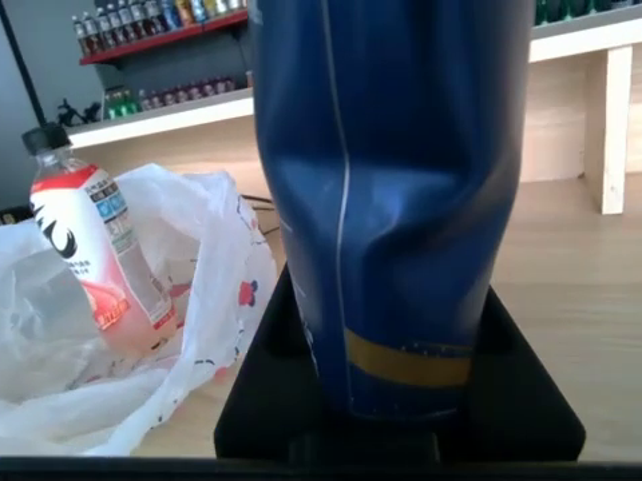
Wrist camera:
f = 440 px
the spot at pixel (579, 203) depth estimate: 0.453 metres.
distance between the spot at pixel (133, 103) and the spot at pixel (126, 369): 1.891 metres.
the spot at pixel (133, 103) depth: 2.001 metres.
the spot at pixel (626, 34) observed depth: 0.339 metres.
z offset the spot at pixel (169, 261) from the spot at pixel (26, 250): 0.100 metres.
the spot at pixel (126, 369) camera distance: 0.391 metres.
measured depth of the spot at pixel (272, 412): 0.070 metres.
